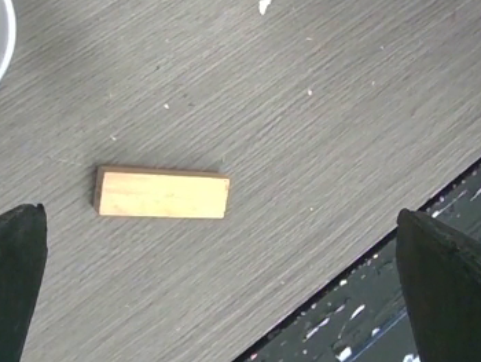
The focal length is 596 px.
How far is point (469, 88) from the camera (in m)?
0.433
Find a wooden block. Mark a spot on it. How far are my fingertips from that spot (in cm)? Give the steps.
Where the fingertips would meet: at (219, 217), depth: about 14.9 cm
Wooden block: at (162, 193), depth: about 33.1 cm
Ahead = object depth - fingertip depth = 33.1 - 14.9 = 18.2 cm
Right of the fingertips: about -3.4 cm
Down from the fingertips: about 0.9 cm
Total distance = sqrt(ahead^2 + right^2 + down^2) = sqrt(18.2^2 + (-3.4)^2 + 0.9^2) = 18.5 cm
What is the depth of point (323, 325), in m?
0.421
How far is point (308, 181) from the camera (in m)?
0.389
